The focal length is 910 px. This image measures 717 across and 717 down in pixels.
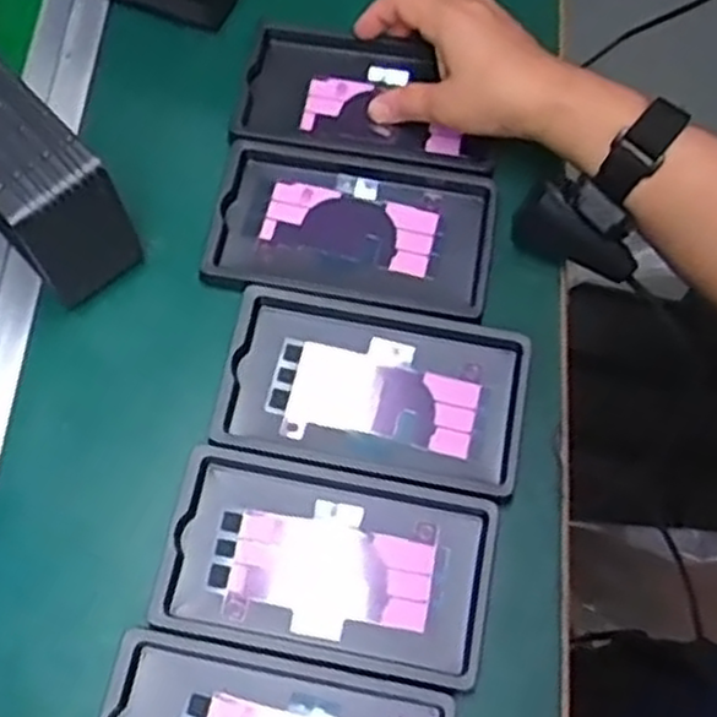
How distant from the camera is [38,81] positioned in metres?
0.58

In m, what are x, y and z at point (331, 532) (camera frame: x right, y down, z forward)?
(-0.014, 0.088, 0.463)

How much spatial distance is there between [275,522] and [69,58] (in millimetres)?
337

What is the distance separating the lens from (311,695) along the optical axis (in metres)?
0.43

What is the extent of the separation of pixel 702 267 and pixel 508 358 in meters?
0.11

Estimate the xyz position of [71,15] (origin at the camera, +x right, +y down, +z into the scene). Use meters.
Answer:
(-0.188, -0.225, 0.595)

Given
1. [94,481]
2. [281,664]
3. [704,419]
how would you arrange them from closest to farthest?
[281,664] → [94,481] → [704,419]

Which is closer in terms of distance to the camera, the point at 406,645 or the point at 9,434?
the point at 406,645

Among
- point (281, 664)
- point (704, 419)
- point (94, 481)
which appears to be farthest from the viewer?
point (704, 419)

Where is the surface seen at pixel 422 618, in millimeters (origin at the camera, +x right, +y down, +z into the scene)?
(31, 127, 448)

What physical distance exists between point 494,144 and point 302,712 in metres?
0.33

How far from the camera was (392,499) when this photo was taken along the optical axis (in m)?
0.47

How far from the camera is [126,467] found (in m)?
0.49

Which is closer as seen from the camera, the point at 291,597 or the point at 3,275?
the point at 291,597

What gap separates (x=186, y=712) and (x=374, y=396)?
183mm

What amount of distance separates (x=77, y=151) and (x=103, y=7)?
0.687 ft

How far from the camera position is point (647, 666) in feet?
1.91

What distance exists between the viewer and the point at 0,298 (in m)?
0.50

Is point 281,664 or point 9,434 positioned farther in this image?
point 9,434

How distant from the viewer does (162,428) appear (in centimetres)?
49.3

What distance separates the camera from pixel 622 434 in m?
0.98

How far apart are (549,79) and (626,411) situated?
1.826ft

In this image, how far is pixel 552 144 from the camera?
51.2 cm
